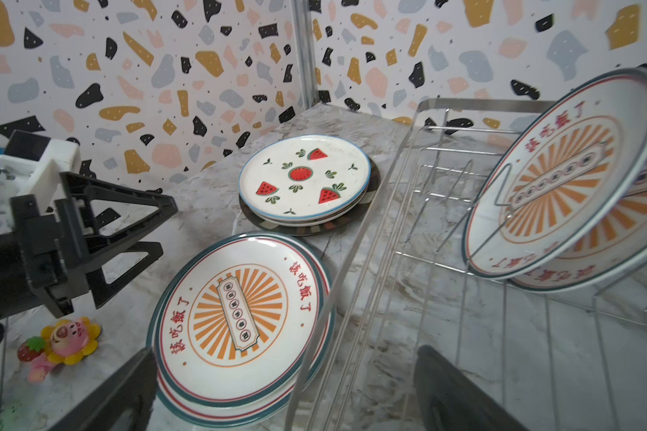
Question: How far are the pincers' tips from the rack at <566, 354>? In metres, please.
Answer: 0.277 m

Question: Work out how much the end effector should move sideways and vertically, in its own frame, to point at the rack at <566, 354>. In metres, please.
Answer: right: 0.239 m and down: 0.114 m

